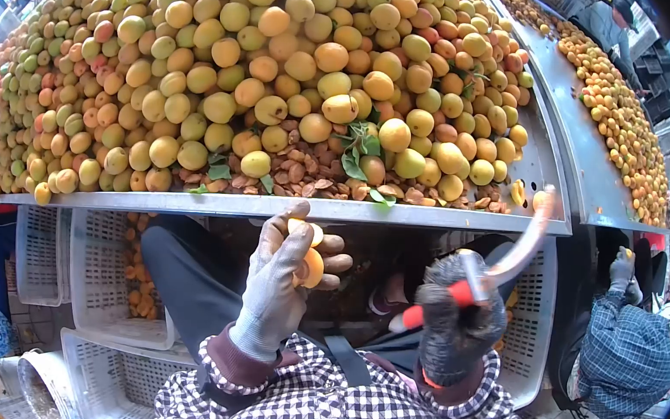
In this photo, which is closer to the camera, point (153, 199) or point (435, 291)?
point (435, 291)

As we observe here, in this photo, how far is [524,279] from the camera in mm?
676

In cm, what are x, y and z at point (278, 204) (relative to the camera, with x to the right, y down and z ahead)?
(-7.2, -0.7, 33.2)

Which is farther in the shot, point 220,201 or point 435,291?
point 220,201

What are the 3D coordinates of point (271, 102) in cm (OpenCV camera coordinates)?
(-8.2, -14.4, 32.7)

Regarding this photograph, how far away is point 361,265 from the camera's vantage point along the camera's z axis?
757 millimetres

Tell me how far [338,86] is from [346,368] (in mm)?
376

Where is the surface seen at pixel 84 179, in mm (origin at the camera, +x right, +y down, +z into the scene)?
(-423, -61, 298)

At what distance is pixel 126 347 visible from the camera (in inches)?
15.84

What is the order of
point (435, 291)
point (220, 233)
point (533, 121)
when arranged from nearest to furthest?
point (435, 291) < point (533, 121) < point (220, 233)

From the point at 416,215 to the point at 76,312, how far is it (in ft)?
2.725

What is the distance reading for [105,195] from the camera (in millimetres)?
311

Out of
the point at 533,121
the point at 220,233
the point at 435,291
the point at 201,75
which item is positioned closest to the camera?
the point at 435,291

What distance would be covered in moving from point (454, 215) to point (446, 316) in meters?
0.236

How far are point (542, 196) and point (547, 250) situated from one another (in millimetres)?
310

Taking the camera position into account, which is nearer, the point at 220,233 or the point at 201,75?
the point at 201,75

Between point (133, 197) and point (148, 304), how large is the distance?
545mm

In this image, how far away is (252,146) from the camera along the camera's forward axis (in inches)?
13.70

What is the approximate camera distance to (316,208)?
0.337 meters

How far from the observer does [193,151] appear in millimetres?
320

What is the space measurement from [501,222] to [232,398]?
0.447m

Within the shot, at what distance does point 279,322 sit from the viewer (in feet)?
0.742

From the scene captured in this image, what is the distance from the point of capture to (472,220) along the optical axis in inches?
13.90
